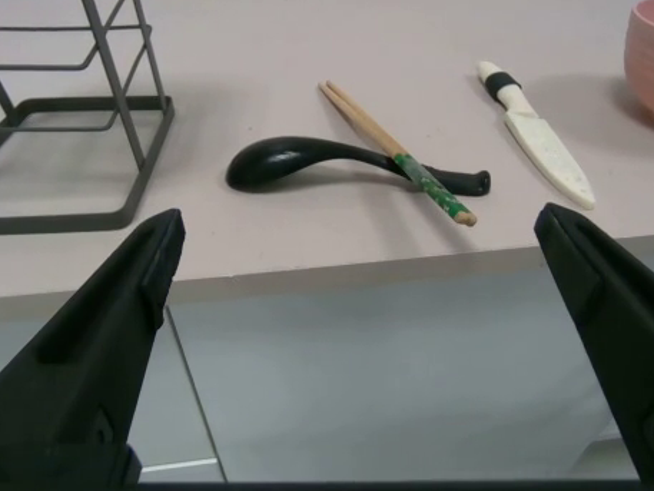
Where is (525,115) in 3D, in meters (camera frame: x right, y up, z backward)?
(0.151, 0.099, -0.353)

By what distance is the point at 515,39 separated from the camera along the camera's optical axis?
1.713 ft

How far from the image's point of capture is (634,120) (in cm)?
36.9

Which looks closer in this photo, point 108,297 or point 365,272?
point 108,297

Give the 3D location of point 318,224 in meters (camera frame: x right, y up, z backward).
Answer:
(-0.005, 0.012, -0.268)

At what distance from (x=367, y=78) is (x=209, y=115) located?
0.500 feet

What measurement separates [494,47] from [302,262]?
1.282 feet

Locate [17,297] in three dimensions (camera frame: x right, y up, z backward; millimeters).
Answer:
(-154, -26, -230)

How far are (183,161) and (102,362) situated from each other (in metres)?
0.258

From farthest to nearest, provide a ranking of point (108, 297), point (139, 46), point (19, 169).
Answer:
point (139, 46)
point (19, 169)
point (108, 297)

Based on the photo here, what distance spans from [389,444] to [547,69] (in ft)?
1.289

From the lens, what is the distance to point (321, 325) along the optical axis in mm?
293

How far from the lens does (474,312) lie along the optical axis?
0.306 meters

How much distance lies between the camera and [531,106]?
1.274ft

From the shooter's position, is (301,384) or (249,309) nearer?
(249,309)

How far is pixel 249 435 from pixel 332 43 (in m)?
0.401

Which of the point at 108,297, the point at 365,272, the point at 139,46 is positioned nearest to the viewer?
the point at 108,297

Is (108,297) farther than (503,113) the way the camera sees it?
No

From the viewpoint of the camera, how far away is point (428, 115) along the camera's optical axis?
1.225ft

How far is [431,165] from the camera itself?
0.315m

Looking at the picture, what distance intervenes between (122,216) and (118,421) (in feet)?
0.652

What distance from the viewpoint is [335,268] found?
242 millimetres

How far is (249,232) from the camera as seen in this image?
0.261 metres
